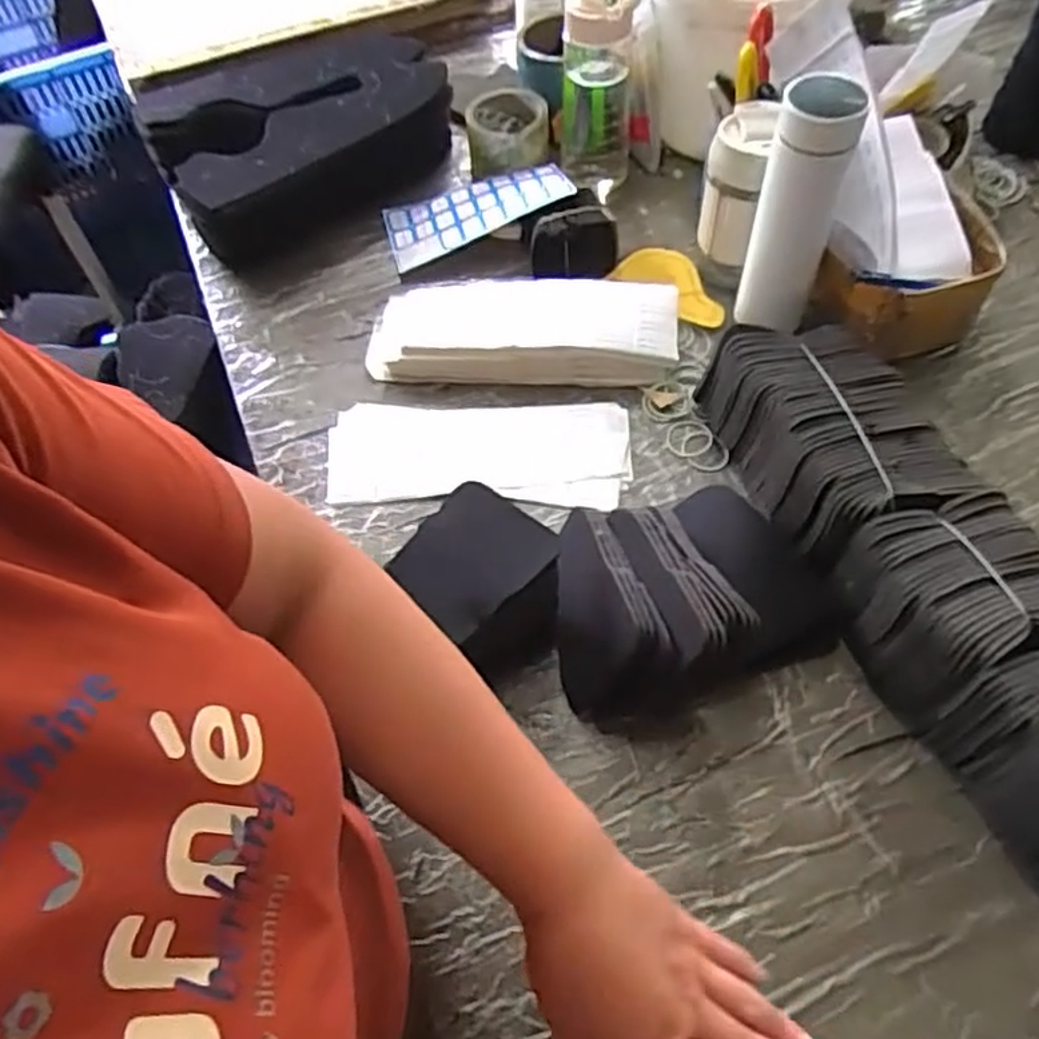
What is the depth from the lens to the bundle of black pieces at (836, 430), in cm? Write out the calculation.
Edges: (735, 327), (881, 515)
Real size across the line of sight ≈ 19.3 cm
Size in pixels = √((881 - 735)² + (515 - 327)²) = 238 px
Focal length ≈ 820 px
Distance = focal length · real size / size in pixels = 820 · 19.3 / 238 = 66.5 cm
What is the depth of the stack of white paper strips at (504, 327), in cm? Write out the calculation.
Edges: (373, 329), (677, 335)
Real size across the line of sight ≈ 29.2 cm
Size in pixels = √((677 - 373)² + (335 - 329)²) = 304 px
Distance = focal length · real size / size in pixels = 820 · 29.2 / 304 = 78.8 cm
